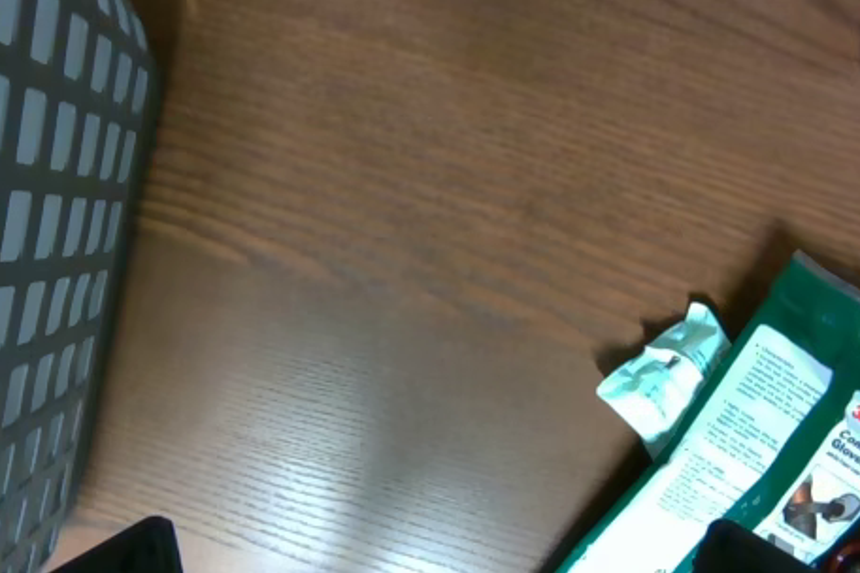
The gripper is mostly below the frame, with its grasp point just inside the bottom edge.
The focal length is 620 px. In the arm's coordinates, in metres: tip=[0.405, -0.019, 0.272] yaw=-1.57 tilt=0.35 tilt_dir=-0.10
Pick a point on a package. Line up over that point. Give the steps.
Package: pixel (647, 391)
Going straight down, the gripper lands at: (411, 340)
Offset right in the picture ~ 0.137 m
Offset up in the picture ~ -0.025 m
Picture right, in the arm's axes = (cos(yaw), sin(yaw)) = (cos(-1.57), sin(-1.57)) = (0.001, -1.000)
Picture up, in the arm's axes = (-sin(yaw), cos(yaw)) = (1.000, 0.001)
Move = offset right * picture right + offset up * picture up = 0.137 * (0.001, -1.000) + (-0.025) * (1.000, 0.001) = (-0.025, -0.137) m
Goal = tip + move = (0.405, -0.019) + (-0.025, -0.137) = (0.380, -0.156) m
Length of the move = sqrt((-0.025)**2 + (-0.137)**2) = 0.139 m
Already lined up (within 0.02 m)? 0.139 >= 0.02, so no
